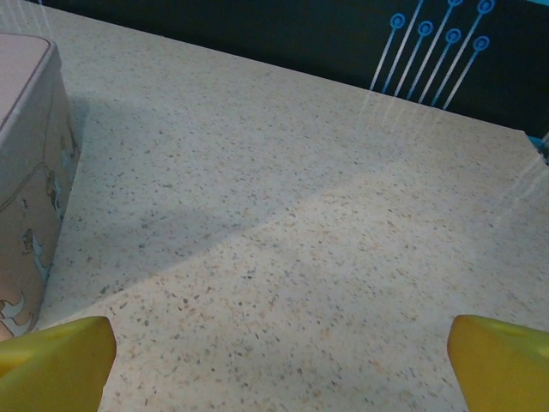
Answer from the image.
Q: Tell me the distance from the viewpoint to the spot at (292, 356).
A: about 19.0 cm
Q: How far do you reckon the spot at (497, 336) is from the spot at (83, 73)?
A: about 42.7 cm
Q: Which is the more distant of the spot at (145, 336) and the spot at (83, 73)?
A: the spot at (83, 73)
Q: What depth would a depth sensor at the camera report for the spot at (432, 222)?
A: about 29.6 cm
